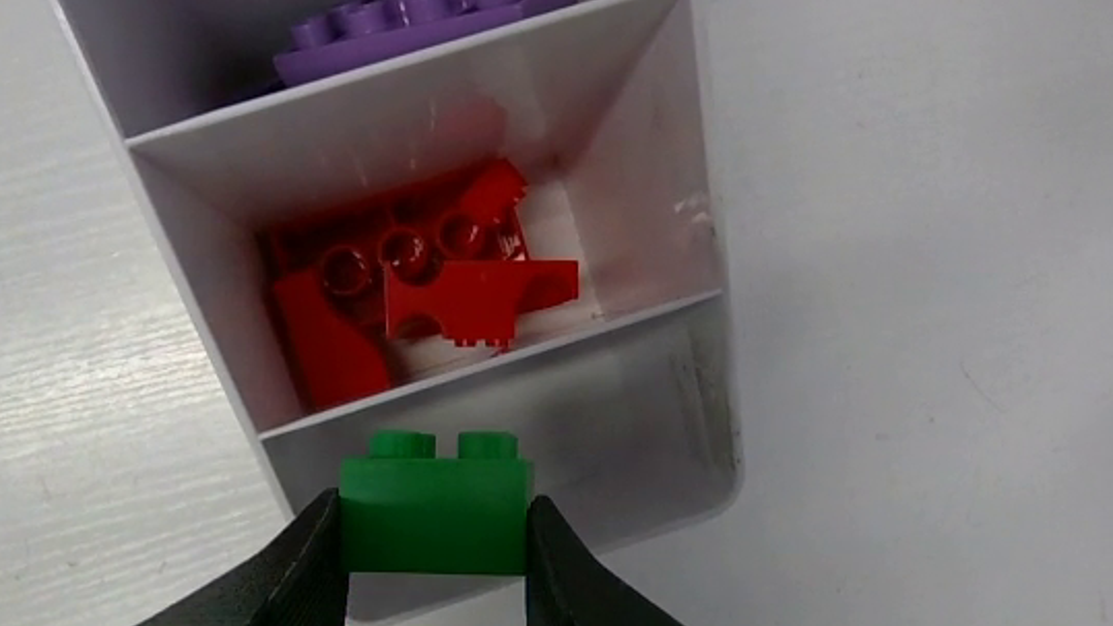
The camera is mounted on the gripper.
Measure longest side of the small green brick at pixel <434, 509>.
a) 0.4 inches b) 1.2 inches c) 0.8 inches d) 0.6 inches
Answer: b
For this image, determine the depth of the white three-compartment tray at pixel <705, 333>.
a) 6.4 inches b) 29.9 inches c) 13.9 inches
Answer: a
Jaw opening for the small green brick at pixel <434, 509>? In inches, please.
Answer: 0.7 inches
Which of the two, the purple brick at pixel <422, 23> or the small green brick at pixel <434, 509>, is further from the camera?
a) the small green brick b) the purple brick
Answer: b
